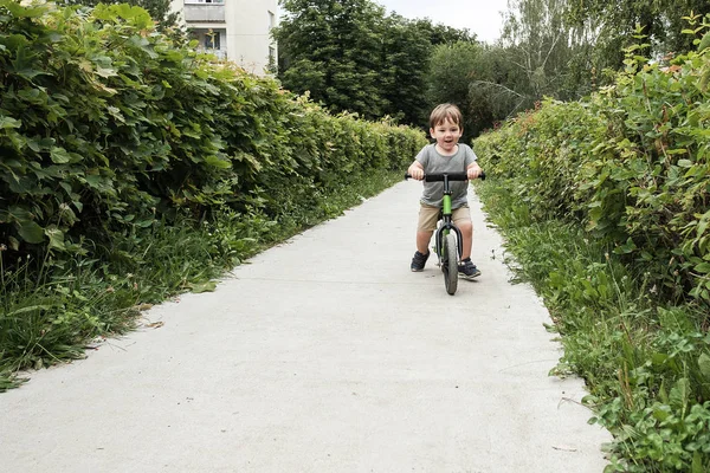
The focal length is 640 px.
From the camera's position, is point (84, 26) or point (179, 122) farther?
point (179, 122)

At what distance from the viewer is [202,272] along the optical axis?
5.31 meters

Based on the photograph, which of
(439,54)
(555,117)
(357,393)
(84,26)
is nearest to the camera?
(357,393)

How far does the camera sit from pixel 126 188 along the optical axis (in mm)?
4777

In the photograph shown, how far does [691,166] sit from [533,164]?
473 centimetres

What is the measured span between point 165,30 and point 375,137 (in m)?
11.8

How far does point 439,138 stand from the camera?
5.59m

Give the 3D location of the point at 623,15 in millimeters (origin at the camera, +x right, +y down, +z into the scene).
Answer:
(8050, -6629, 19156)

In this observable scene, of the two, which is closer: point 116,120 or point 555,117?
point 116,120

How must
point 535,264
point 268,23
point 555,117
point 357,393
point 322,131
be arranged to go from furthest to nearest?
point 268,23 > point 322,131 > point 555,117 > point 535,264 > point 357,393

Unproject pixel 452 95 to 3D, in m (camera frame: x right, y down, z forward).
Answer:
(8.67, -12.55, 56.62)

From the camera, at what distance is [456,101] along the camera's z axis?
57.2 meters

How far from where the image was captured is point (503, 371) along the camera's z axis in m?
3.33

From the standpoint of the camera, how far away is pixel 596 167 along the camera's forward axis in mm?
4395

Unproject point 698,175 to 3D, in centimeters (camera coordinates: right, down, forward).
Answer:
(137, -24, 254)

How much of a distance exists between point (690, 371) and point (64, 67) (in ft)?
12.4

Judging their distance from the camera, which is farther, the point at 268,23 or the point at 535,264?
the point at 268,23

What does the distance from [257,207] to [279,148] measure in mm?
809

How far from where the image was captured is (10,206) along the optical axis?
3.68 metres

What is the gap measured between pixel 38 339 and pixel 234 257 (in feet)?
9.11

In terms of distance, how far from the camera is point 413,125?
2051 inches

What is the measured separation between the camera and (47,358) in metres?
3.39

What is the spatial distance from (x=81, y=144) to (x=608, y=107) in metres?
3.57
